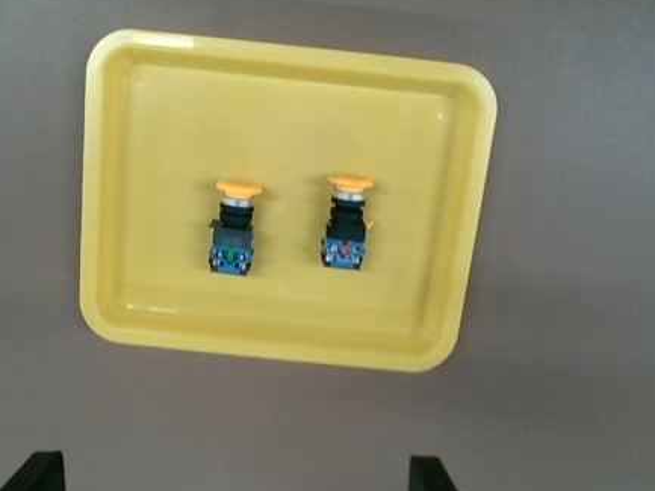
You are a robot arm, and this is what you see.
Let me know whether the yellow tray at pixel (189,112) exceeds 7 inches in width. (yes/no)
yes
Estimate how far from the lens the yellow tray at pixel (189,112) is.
0.500 metres from the camera.
